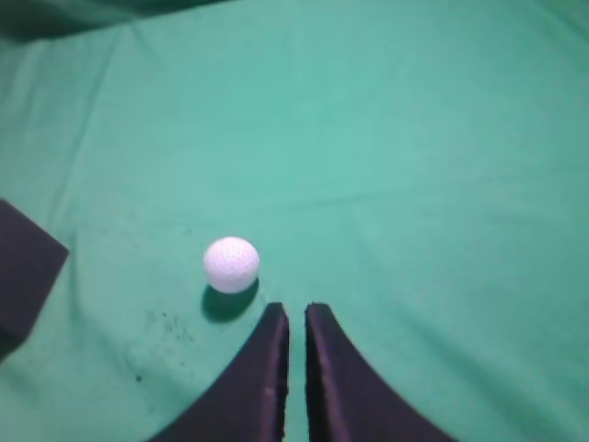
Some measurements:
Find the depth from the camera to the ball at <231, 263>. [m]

0.300 metres

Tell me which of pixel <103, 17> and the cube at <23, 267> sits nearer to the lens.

the cube at <23, 267>

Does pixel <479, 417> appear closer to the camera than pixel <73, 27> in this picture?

yes

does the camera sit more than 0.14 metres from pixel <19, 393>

yes

